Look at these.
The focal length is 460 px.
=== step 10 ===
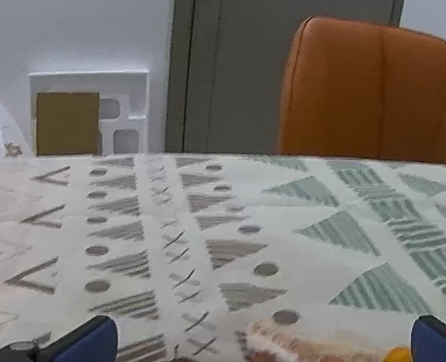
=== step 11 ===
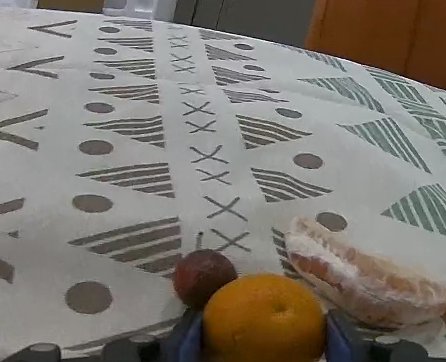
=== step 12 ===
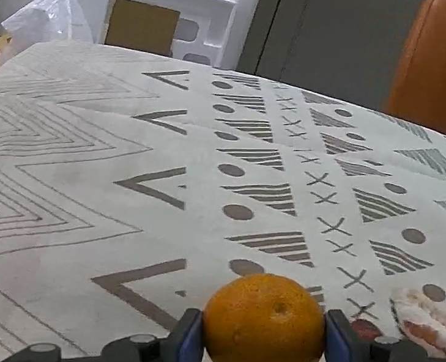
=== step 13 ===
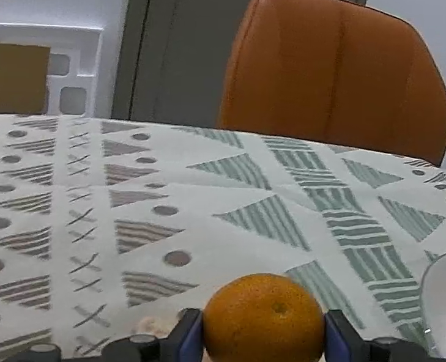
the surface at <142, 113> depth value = 166 centimetres
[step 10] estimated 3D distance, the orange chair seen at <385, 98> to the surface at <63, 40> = 116 centimetres
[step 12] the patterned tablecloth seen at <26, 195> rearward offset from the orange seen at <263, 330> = 11 centimetres
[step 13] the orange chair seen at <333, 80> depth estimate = 75 centimetres
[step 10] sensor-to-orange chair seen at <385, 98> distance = 78 centimetres
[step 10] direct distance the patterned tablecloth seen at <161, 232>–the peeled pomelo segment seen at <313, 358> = 17 centimetres
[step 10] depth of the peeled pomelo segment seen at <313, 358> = 23 centimetres
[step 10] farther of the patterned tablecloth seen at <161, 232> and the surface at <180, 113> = the surface at <180, 113>
